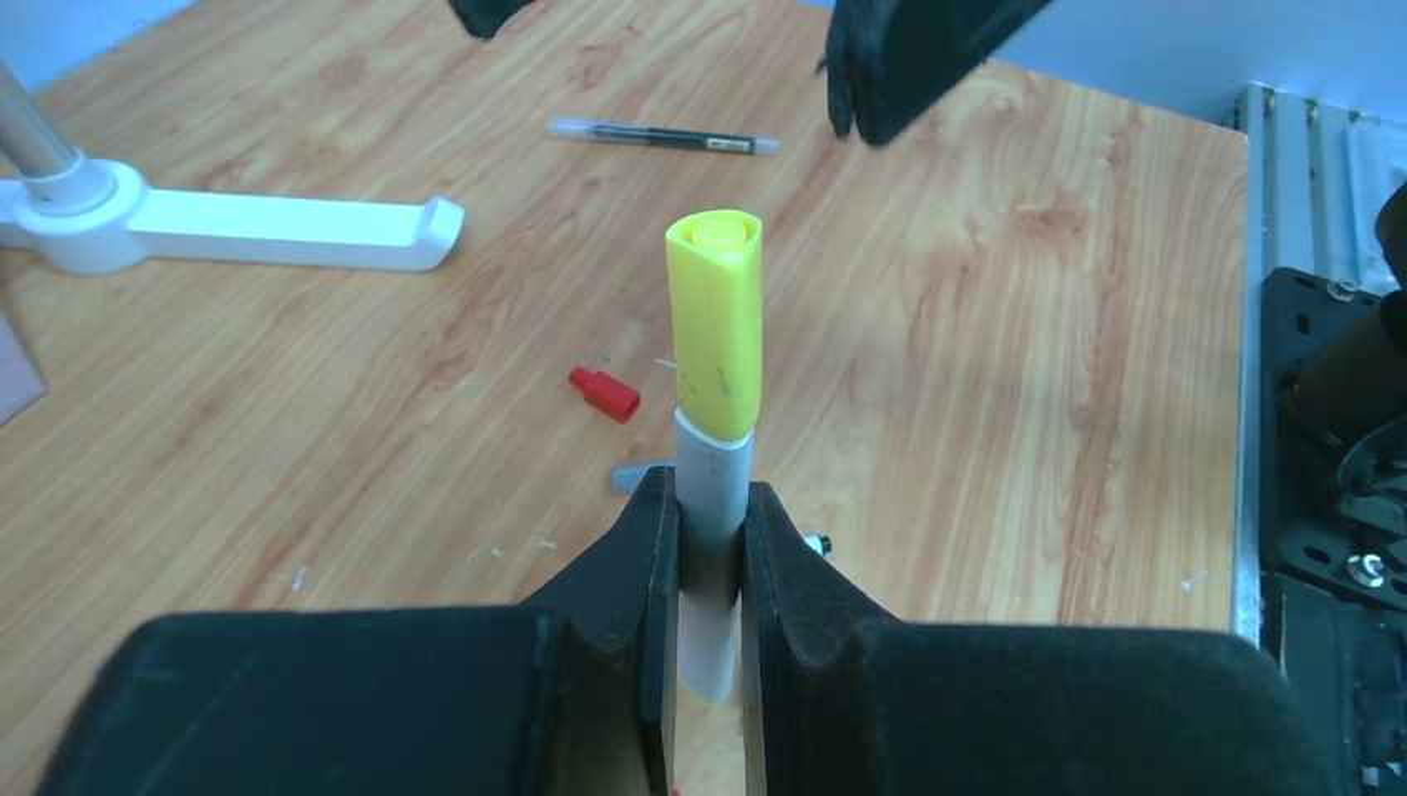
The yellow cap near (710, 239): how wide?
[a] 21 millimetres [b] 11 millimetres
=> b
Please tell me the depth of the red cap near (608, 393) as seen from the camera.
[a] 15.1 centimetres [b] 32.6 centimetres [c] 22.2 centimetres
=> b
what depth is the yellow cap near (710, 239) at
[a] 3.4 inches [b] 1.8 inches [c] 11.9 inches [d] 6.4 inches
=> a
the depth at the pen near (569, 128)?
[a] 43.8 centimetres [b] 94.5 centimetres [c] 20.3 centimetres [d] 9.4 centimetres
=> a
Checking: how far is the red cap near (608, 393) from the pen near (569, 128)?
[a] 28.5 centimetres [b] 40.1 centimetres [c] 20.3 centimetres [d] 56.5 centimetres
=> c
